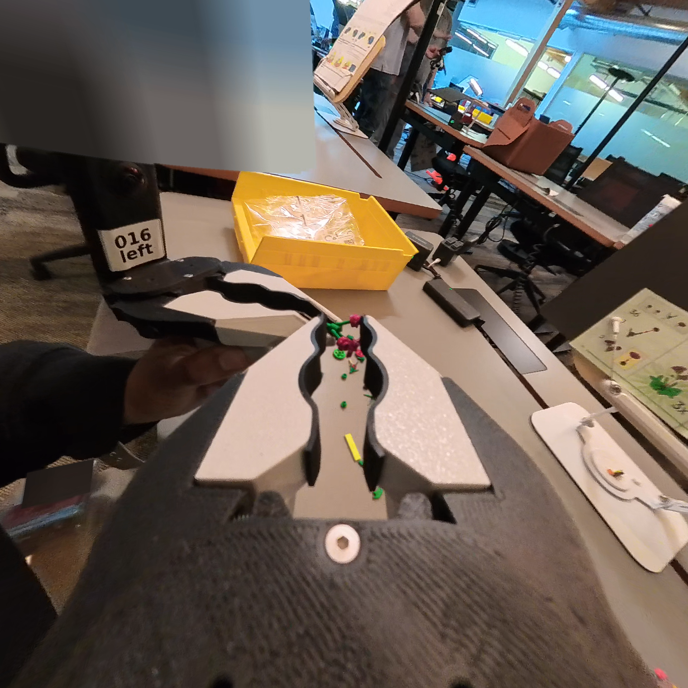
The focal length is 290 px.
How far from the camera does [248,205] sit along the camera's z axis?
522mm

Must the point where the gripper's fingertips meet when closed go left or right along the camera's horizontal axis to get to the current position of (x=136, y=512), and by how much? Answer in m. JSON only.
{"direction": "left", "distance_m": 0.042}

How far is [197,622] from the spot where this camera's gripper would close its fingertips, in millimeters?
126

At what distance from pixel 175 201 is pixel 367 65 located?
0.87 meters

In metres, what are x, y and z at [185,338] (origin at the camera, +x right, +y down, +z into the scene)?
(-0.109, -0.004, 0.198)

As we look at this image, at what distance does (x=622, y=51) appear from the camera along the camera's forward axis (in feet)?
15.20

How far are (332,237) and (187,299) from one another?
1.299ft

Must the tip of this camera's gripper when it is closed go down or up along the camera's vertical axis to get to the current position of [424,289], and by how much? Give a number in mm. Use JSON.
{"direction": "up", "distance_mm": 107}

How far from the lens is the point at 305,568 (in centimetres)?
4.7

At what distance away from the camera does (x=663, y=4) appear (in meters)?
4.61

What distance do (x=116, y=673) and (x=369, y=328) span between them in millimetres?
104

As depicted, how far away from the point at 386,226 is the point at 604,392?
17.79 inches

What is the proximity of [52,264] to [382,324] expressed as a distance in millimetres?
1405

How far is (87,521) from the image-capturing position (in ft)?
0.92

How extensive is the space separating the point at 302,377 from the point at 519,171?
8.456ft

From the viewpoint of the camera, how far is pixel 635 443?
53.2 centimetres

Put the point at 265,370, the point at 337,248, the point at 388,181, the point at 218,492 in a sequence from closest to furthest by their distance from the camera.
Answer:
1. the point at 218,492
2. the point at 265,370
3. the point at 337,248
4. the point at 388,181

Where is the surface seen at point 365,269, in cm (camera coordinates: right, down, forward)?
(3.9, -13.4, 52.0)

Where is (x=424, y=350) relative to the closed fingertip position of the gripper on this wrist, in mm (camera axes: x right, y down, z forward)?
(142, 26, 359)

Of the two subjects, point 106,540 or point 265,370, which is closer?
point 106,540

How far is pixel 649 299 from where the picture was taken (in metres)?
0.36

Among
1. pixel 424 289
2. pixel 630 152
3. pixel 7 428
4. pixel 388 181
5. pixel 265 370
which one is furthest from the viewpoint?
pixel 630 152

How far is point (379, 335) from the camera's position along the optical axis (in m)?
0.12

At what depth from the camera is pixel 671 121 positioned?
4.23m

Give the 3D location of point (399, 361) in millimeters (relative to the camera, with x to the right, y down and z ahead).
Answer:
(19, 6, 101)

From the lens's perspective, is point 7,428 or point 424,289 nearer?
point 7,428
